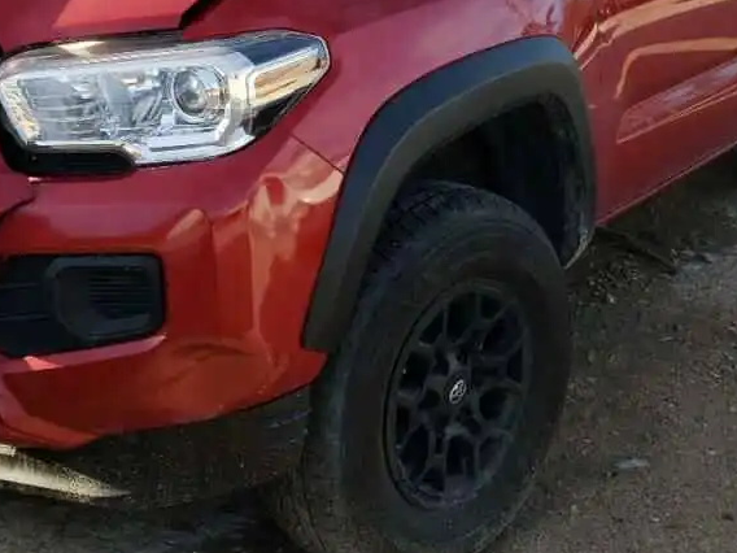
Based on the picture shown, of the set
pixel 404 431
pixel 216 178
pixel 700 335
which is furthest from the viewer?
pixel 700 335

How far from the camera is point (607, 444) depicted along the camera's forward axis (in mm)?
3647

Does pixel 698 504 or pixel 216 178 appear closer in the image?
pixel 216 178

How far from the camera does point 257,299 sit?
233cm

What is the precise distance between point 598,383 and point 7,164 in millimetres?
2253

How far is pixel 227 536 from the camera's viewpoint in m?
3.16

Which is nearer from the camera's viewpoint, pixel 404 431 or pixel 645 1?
pixel 404 431

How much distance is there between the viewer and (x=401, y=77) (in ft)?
8.36

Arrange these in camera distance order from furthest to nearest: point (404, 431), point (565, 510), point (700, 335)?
point (700, 335)
point (565, 510)
point (404, 431)

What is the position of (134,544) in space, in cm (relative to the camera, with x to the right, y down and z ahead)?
(-54, 61, 312)

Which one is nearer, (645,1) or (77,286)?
(77,286)

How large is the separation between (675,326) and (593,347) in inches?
14.0

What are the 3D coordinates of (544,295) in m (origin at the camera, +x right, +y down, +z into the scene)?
(0.39, 0.04, 3.02)

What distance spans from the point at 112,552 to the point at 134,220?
114 cm

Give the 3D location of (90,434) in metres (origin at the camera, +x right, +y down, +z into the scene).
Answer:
(-0.49, 0.27, 2.35)

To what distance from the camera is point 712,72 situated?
3957 millimetres

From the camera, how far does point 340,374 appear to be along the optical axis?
8.32ft

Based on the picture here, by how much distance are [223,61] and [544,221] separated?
124 cm

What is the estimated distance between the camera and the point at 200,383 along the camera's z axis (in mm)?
2345

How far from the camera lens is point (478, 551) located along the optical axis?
302 cm

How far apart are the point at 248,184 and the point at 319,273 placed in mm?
224

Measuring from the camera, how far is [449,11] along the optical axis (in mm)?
2708

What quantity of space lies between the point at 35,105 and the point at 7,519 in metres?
1.31
